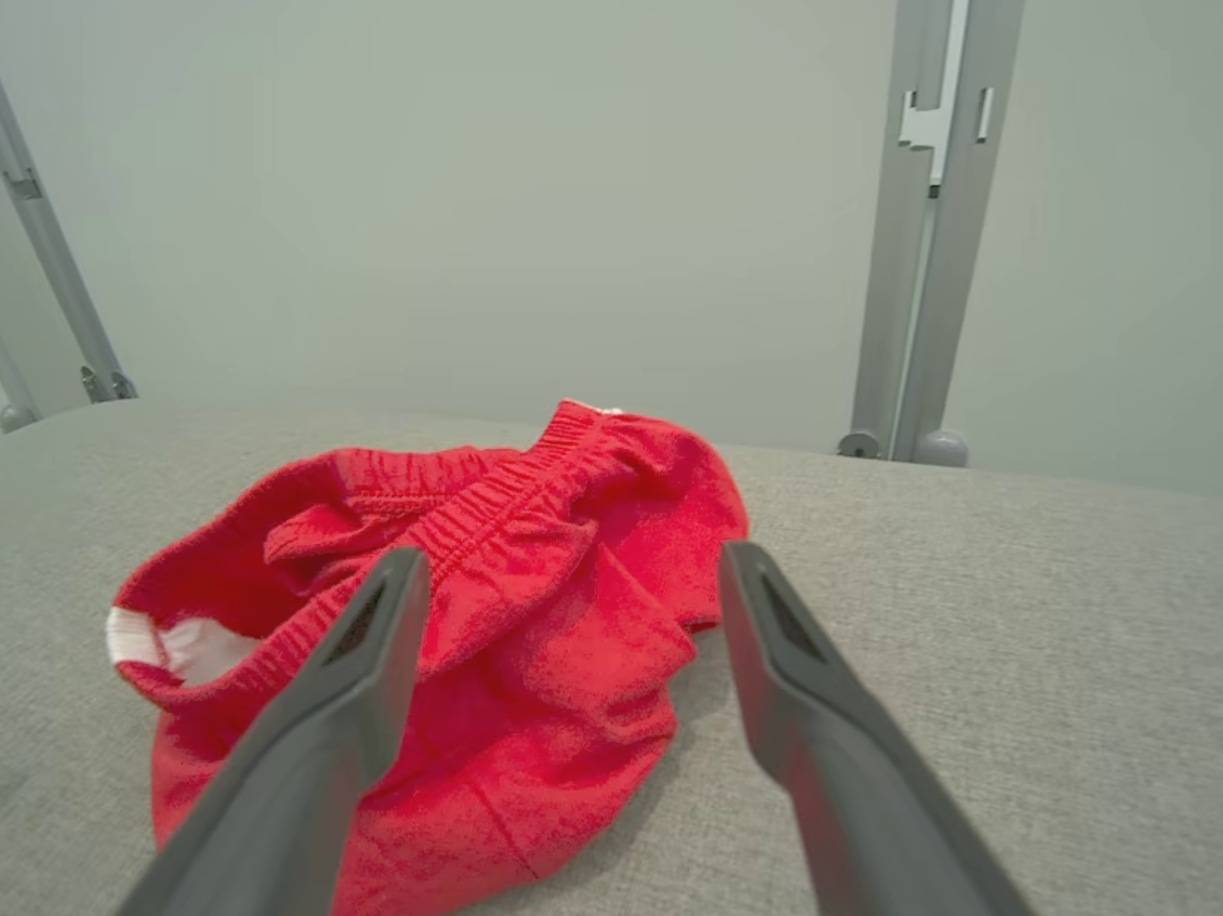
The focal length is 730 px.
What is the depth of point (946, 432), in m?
0.622
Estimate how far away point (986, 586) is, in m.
0.265
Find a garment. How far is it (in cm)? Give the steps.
Pixel: (569, 531)
Opposite edges: (396, 453), (502, 890)
Apparent span = sqrt((502 - 396)**2 + (890 - 453)**2) = 450 px
Real span ~ 12.7 cm
Depth = focal length * real span / apparent span = 730 * 12.7 / 450 = 20.6 cm
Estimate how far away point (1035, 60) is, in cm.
46.8
